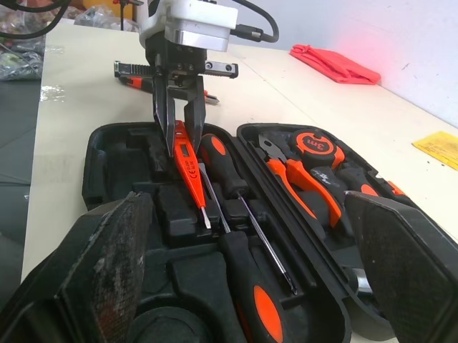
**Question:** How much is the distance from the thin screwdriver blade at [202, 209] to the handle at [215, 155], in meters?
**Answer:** 0.071 m

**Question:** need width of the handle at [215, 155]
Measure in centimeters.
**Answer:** 2.5 cm

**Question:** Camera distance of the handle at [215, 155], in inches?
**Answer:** 10.8 in

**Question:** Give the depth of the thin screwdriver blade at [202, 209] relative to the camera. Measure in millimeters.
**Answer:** 221 mm

